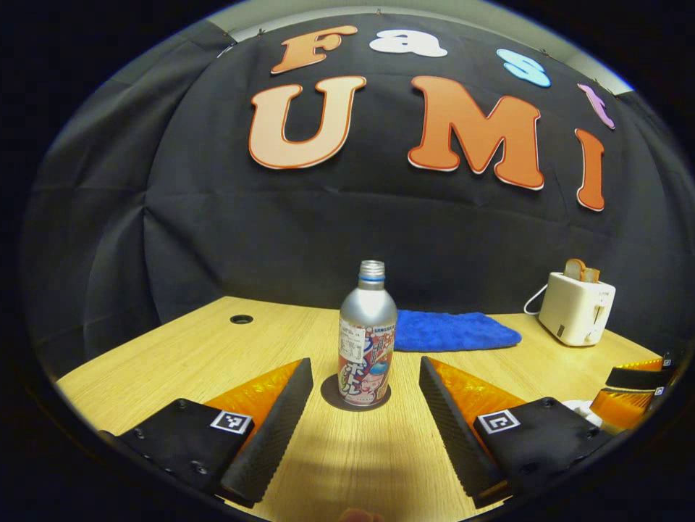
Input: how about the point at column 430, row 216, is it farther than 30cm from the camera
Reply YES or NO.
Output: YES
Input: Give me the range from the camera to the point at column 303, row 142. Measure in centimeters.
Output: 47.5cm
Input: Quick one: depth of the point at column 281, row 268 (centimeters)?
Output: 55.6cm
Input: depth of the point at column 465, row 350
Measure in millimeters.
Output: 364mm
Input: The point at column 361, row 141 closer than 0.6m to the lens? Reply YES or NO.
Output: YES
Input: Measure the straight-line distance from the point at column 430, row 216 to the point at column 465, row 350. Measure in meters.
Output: 0.326m
